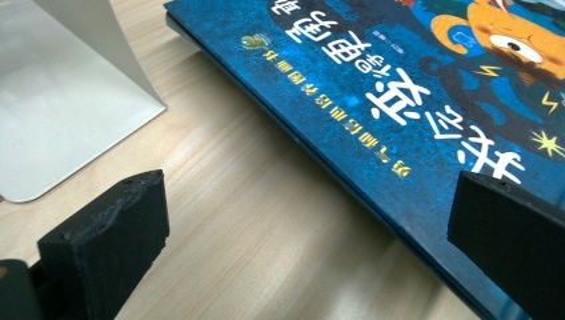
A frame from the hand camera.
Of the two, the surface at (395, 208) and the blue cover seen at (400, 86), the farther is the blue cover seen at (400, 86).
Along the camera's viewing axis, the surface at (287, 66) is 15.1 cm out.
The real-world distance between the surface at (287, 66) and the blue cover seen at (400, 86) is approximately 6.3 cm.
